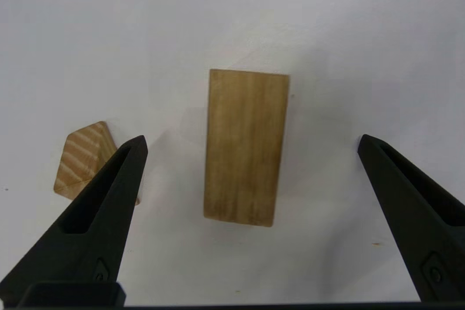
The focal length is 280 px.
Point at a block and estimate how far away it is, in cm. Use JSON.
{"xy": [248, 95], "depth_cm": 10.1}
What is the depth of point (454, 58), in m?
0.115
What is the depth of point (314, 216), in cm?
14.2
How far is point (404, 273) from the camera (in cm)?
14.2
